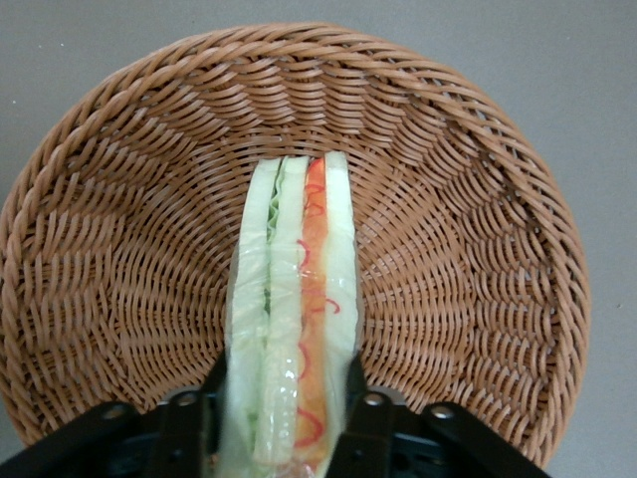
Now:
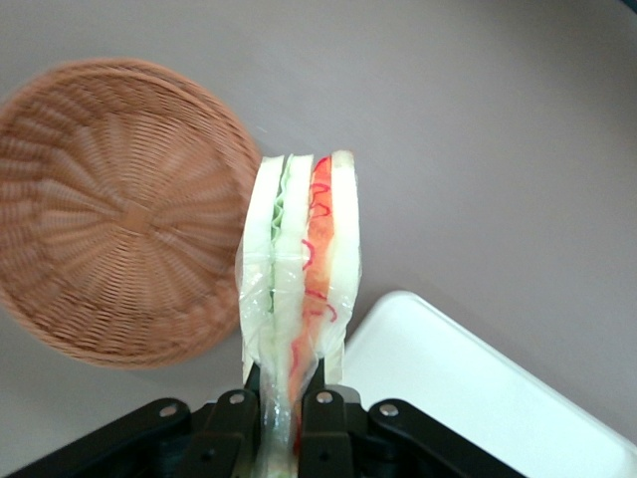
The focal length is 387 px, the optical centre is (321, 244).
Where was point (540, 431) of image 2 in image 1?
out of view
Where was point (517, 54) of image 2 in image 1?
out of view
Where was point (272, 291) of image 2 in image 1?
moved
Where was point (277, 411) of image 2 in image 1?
moved
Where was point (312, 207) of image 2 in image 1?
moved
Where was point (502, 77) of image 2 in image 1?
out of view
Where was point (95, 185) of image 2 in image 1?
hidden
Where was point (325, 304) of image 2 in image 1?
moved
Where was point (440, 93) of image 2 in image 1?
out of view
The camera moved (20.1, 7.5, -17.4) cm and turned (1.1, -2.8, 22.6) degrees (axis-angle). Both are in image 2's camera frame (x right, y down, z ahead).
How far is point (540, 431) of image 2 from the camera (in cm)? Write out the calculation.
Match in image 1: out of view, so can't triangulate
Depth by eye: about 44.7 cm
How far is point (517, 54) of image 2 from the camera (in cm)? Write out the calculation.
Match in image 1: out of view, so can't triangulate
Depth by eye: about 39.8 cm
